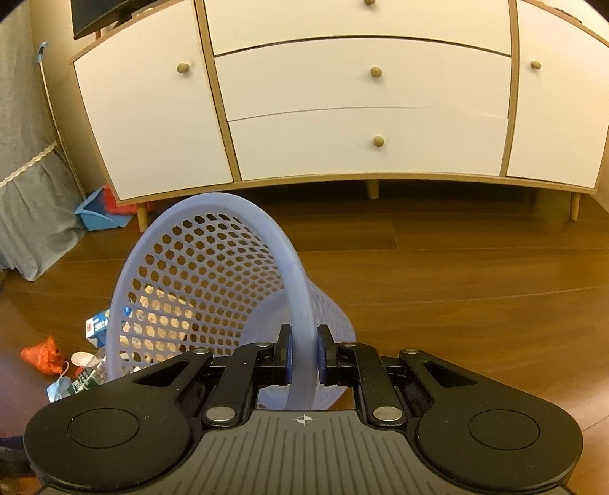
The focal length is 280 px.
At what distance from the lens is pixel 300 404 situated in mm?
114

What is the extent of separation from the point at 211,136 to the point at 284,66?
0.210 metres

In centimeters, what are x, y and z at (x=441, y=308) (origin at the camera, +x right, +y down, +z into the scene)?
(23.1, 7.7, 42.8)

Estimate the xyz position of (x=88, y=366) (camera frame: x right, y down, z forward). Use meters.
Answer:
(-0.350, 0.168, 0.339)

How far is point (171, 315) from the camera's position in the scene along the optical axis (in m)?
0.231

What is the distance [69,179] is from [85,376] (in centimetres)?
84.2

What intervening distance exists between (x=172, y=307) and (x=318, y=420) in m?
0.213

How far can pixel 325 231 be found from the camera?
630 millimetres

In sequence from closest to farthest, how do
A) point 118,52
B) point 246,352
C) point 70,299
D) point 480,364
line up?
point 246,352
point 480,364
point 118,52
point 70,299

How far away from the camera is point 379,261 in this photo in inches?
21.03

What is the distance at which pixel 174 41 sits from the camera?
383mm

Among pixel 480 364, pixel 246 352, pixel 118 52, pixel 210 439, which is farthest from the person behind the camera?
pixel 118 52

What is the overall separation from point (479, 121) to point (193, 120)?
58.7cm

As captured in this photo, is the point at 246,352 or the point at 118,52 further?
the point at 118,52

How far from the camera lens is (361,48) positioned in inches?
15.23

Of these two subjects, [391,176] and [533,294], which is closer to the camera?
[533,294]

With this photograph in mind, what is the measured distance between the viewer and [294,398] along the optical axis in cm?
11.4

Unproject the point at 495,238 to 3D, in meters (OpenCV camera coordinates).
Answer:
(0.446, -0.057, 0.544)

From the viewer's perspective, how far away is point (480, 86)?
387mm

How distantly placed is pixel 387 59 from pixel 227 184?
428 millimetres

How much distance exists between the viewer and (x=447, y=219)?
615 millimetres

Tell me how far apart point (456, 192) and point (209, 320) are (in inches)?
29.02

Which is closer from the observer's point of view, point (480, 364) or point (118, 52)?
point (480, 364)
